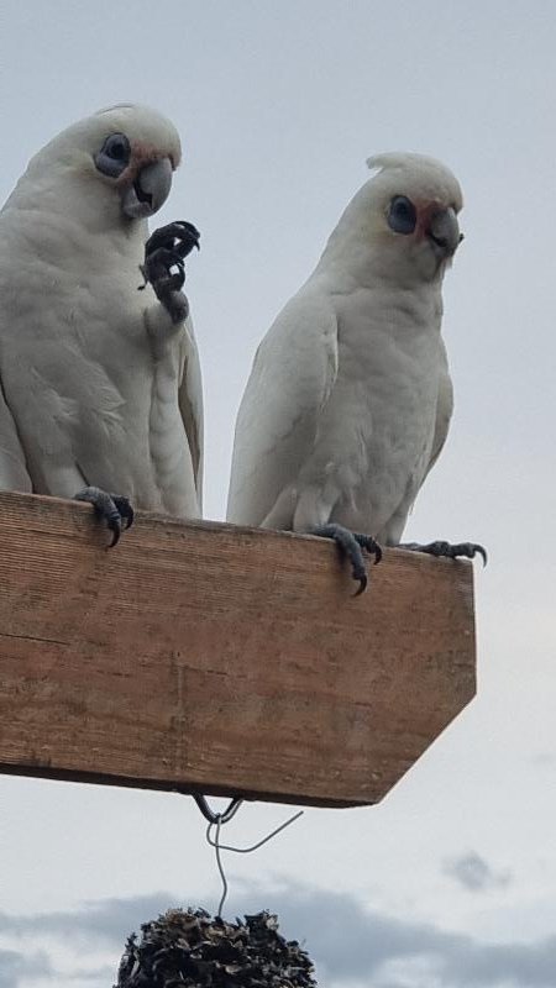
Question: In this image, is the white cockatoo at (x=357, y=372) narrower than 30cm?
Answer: yes

